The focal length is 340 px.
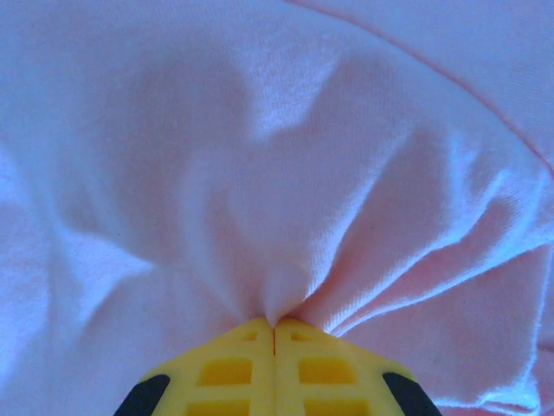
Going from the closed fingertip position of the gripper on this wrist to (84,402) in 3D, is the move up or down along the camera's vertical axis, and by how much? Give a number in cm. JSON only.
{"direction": "down", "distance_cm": 2.7}

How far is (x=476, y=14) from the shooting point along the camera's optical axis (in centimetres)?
8.0

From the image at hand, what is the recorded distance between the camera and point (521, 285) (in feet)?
0.308

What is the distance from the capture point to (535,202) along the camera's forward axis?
3.35 inches

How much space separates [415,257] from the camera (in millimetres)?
89

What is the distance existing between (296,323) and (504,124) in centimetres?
7.3

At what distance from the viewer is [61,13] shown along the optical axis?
8.1 cm

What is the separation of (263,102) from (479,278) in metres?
0.079

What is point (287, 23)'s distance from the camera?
3.17 inches

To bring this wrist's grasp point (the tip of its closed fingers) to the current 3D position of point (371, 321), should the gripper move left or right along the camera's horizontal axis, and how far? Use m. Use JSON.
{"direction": "right", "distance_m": 0.029}

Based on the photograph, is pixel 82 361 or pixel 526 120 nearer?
pixel 526 120

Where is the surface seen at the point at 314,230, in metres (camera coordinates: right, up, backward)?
(0.011, -0.005, -0.088)

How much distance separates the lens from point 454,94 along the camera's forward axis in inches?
3.30

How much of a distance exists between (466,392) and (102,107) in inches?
4.95

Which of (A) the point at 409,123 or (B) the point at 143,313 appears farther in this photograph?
(B) the point at 143,313

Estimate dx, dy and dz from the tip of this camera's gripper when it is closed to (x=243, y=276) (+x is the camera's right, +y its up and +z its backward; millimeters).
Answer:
(-9, 17, -2)

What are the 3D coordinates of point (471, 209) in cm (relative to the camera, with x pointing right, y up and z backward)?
(5.1, 0.0, -8.6)

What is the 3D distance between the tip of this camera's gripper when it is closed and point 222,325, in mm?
17

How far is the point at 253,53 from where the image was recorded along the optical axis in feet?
0.266

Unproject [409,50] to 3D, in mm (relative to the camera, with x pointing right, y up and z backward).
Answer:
(34, 39, -83)

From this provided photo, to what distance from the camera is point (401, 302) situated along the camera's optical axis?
9.4 centimetres

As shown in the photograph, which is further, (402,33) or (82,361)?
(82,361)

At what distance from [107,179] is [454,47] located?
95 mm

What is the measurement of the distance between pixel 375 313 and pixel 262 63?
0.073 m

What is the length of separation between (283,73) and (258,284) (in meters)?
0.055
